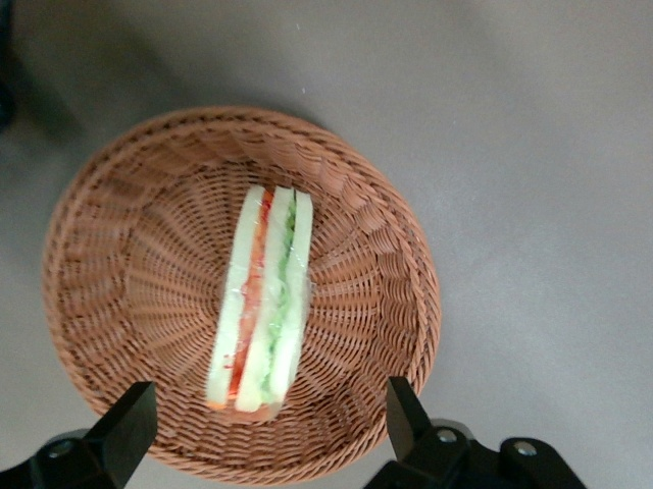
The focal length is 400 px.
- Tell me how far into the scene the sandwich at [263, 306] sits, measured from the camera. Say it as you would aloud.
- Twenty-four centimetres.
- Checking: how far is the spot at [523, 170] from my camera right now? Say it as you would aloud.
- Thirty centimetres.
- I want to know how far the spot at [40, 442] is from the camera. Say it as you would aloud.
- Thirty-nine centimetres.
- In this image, which is closer: the spot at [160, 124] or the spot at [97, 317]?
- The spot at [160, 124].
- Is the spot at [532, 75] less than 60 centimetres out from the lens? (Y/N)
- Y.
- What is the distance between the camera and the spot at [402, 54]? Say it as you would aloud.
- Twenty-eight centimetres.
- Please give distance of the spot at [523, 170] from the sandwich at [263, 306]. Say it as you would aloud.
- Twenty-two centimetres.
